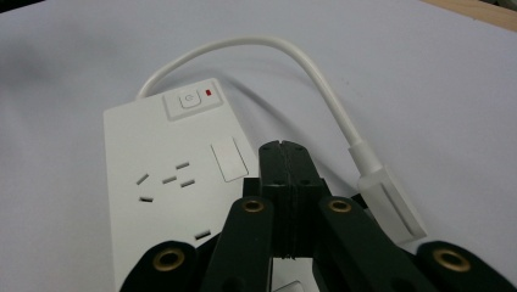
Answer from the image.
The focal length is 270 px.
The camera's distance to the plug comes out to 0.122 m.
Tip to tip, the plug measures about 0.051 m.
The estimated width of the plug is 0.017 m.
